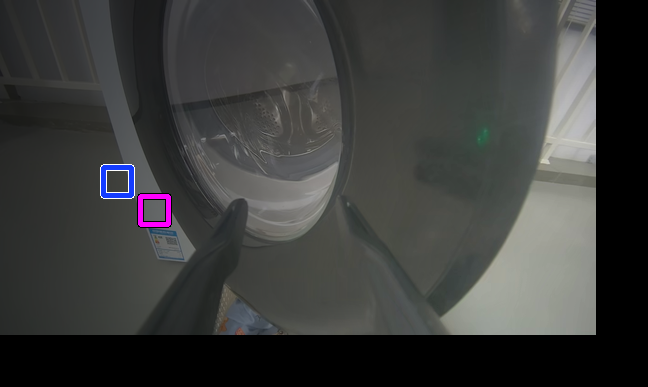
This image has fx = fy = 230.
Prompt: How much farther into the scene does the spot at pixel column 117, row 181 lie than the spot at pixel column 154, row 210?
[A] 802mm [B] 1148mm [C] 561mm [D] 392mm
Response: [D]

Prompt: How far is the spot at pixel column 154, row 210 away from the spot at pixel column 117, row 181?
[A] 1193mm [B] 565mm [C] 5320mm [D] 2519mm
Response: [B]

